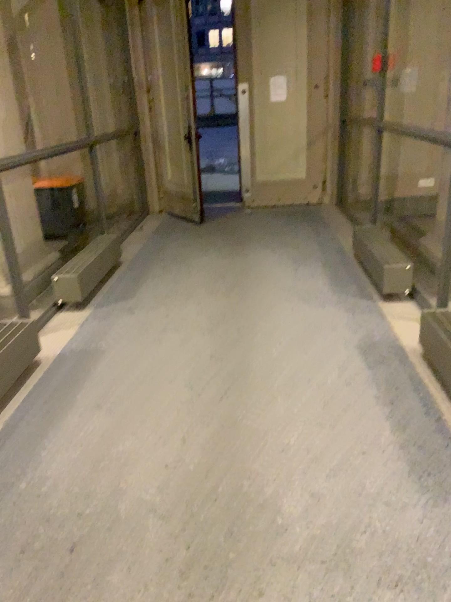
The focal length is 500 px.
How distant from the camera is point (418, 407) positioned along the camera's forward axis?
233cm

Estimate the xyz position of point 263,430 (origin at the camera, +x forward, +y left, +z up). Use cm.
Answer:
(225, -17, -61)

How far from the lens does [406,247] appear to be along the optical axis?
373 cm

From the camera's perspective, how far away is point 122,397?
8.39 ft

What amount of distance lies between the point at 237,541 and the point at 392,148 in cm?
410

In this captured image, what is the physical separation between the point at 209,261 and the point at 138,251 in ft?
2.66

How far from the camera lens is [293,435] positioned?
2209 mm

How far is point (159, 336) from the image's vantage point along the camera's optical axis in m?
3.17

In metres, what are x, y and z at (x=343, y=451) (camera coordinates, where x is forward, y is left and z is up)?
(2.09, -0.50, -0.66)

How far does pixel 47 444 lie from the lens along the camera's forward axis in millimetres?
2230

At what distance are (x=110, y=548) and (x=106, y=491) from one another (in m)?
0.27

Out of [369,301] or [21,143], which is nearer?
[369,301]

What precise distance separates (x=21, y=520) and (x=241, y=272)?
268 centimetres

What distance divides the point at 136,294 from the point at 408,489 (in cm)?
252

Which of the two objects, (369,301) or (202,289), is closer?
(369,301)

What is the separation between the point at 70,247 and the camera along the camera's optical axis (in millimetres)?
4652

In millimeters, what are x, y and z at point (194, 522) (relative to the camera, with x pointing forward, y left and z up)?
(1789, 106, -817)

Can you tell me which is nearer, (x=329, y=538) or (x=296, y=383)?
(x=329, y=538)

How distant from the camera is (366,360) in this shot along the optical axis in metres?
2.77

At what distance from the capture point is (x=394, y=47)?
441 centimetres

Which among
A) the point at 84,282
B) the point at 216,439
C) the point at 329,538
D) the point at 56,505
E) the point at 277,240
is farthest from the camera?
the point at 277,240

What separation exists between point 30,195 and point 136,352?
1335 mm

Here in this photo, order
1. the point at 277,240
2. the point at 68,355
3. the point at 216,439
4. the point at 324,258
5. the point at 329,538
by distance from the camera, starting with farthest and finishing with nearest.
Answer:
the point at 277,240 > the point at 324,258 > the point at 68,355 > the point at 216,439 > the point at 329,538
